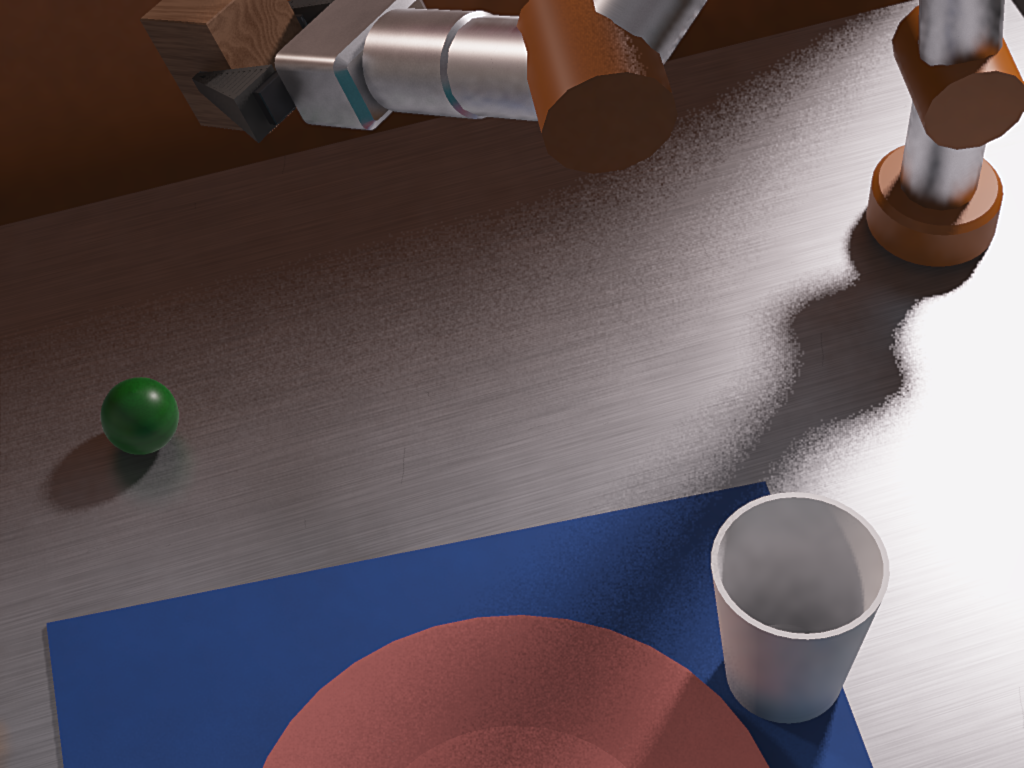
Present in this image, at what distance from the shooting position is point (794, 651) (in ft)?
3.540

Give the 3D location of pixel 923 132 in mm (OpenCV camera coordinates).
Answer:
(233, -143, 1291)

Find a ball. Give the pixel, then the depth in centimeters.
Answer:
[139,415], 123.7 centimeters

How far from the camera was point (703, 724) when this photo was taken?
1132 mm

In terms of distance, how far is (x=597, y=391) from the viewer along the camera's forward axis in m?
1.292

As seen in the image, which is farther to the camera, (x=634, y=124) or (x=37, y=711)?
(x=37, y=711)

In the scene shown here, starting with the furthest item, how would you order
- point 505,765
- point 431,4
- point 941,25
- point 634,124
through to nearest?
point 431,4 → point 941,25 → point 505,765 → point 634,124

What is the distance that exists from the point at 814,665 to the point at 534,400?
26.8 centimetres

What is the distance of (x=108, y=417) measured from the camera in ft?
4.077

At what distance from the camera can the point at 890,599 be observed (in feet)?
3.938

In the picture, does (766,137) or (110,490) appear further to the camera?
(766,137)

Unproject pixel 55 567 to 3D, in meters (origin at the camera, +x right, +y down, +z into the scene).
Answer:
(-0.245, 0.098, 1.221)

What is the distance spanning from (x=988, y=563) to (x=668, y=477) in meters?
0.178

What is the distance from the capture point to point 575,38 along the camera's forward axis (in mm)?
965

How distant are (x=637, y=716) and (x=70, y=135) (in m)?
0.530

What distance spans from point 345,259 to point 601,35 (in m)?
0.425

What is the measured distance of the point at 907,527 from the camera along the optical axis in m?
1.229

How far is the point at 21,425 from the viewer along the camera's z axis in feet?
4.208
